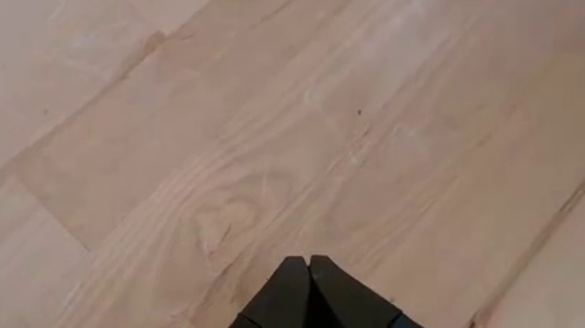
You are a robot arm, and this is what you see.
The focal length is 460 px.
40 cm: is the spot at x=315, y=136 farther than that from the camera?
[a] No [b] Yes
a
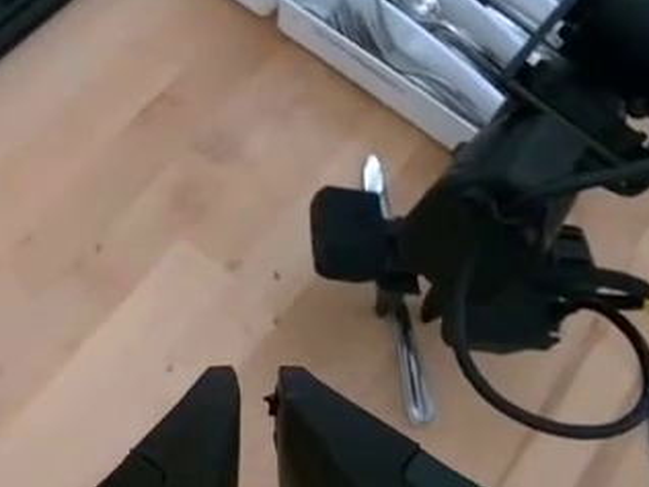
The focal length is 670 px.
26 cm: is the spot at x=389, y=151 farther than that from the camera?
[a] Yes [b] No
a
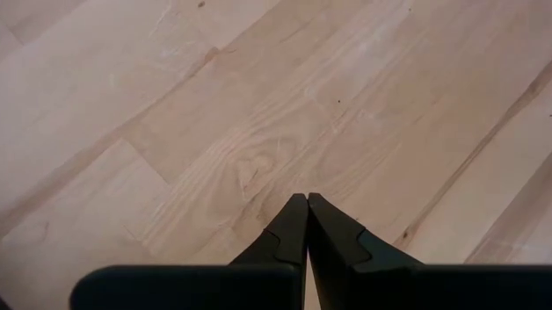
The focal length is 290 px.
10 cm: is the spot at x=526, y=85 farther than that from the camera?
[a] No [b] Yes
b
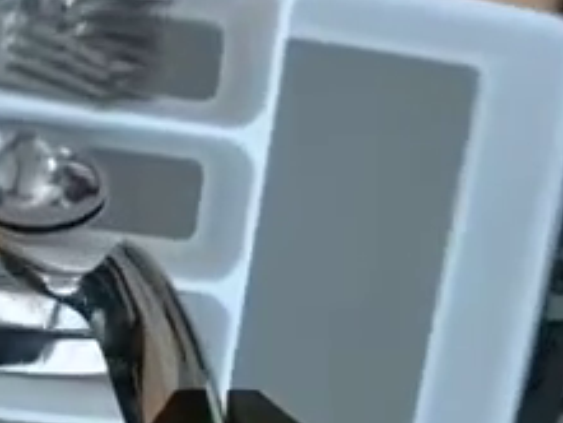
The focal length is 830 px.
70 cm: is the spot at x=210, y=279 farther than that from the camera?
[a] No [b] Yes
a
